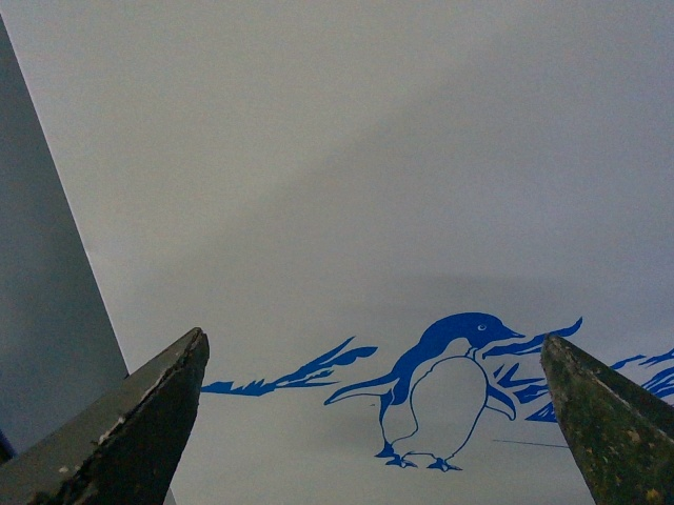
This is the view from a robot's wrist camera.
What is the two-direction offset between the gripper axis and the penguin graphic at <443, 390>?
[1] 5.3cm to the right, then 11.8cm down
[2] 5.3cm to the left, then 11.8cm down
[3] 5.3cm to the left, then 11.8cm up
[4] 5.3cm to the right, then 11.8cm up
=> [1]
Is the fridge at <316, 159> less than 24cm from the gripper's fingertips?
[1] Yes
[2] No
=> [1]
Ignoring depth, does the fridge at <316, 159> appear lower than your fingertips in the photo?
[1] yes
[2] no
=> [2]
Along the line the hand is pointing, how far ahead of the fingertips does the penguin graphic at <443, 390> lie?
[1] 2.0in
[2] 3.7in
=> [2]
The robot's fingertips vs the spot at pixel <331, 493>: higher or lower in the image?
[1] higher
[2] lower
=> [1]
